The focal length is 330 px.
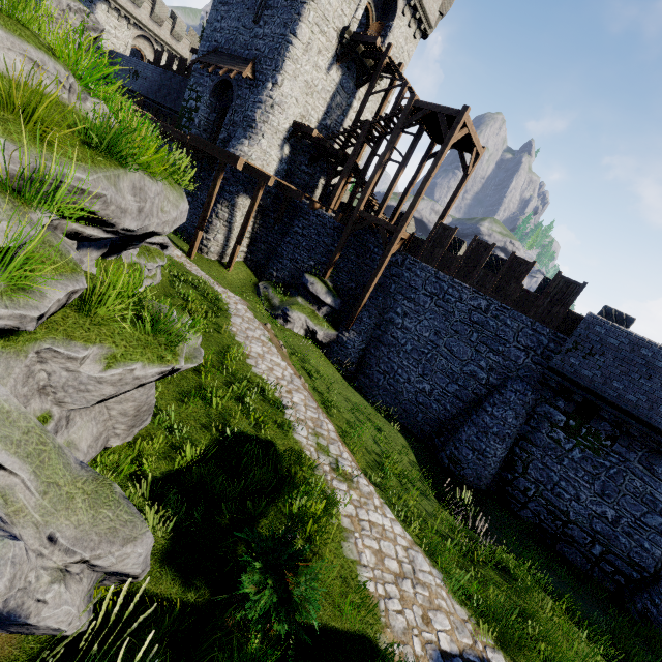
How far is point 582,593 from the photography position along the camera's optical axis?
37.8ft

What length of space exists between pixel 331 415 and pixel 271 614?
7880mm

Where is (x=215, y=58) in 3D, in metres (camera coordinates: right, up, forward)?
(-7.45, 17.60, 21.38)

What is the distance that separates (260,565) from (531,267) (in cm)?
1538

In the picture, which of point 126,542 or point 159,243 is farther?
point 159,243

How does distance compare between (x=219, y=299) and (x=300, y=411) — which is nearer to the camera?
(x=300, y=411)

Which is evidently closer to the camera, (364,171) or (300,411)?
(300,411)

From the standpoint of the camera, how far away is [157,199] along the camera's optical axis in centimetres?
625

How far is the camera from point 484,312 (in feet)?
51.6

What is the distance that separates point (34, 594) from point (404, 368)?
16.6 m

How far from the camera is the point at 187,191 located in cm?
2236

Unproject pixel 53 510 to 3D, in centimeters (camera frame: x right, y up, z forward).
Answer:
(-233, -151, 278)

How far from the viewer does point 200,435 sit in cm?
695

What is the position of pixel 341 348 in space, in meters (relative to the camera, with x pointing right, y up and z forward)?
(0.61, -0.96, 18.56)

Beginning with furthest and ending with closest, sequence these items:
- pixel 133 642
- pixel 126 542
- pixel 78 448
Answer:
pixel 78 448
pixel 133 642
pixel 126 542

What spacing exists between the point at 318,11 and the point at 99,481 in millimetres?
24124

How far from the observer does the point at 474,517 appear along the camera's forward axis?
12.3 m

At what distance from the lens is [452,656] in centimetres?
538

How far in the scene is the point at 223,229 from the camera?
19703mm

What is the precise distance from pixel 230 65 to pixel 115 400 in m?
23.2

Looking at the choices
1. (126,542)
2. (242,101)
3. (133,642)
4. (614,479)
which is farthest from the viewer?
(242,101)

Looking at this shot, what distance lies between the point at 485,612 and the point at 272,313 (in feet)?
49.1

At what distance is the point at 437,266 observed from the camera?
1700cm
